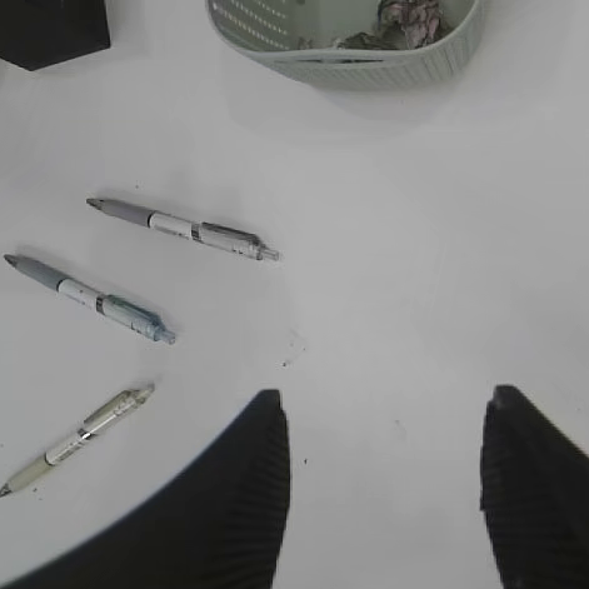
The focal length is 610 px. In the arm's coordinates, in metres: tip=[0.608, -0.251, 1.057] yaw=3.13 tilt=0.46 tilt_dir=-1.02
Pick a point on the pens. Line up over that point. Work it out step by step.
Pens: pixel (74, 442)
Going straight down, the gripper lands at: (484, 300)
Error right in the image ≈ -0.289 m
Error up in the image ≈ -0.106 m
Image right, in the arm's axes = (cos(yaw), sin(yaw)) = (cos(3.13), sin(3.13)) = (-1.000, 0.012)
Image up, in the arm's axes = (-sin(yaw), cos(yaw)) = (-0.012, -1.000)
Move = error right * image right + error up * image up = -0.289 * (-1.000, 0.012) + (-0.106) * (-0.012, -1.000) = (0.290, 0.103) m
New position = tip + move = (0.608, -0.251) + (0.290, 0.103) = (0.898, -0.148) m
Length of the move = sqrt(0.290^2 + 0.103^2) = 0.308 m
Lined up to begin with (within 0.02 m)? 0.308 >= 0.02, so no
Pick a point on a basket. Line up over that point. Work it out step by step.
Basket: pixel (359, 63)
Going straight down, the gripper lands at: (484, 300)
Error right in the image ≈ -0.059 m
Error up in the image ≈ 0.128 m
Image right, in the arm's axes = (cos(yaw), sin(yaw)) = (cos(3.13), sin(3.13)) = (-1.000, 0.012)
Image up, in the arm's axes = (-sin(yaw), cos(yaw)) = (-0.012, -1.000)
Move = error right * image right + error up * image up = -0.059 * (-1.000, 0.012) + 0.128 * (-0.012, -1.000) = (0.057, -0.129) m
New position = tip + move = (0.608, -0.251) + (0.057, -0.129) = (0.665, -0.380) m
Length of the move = sqrt(0.057^2 + (-0.129)^2) = 0.141 m
Lined up to begin with (within 0.02 m)? 0.141 >= 0.02, so no
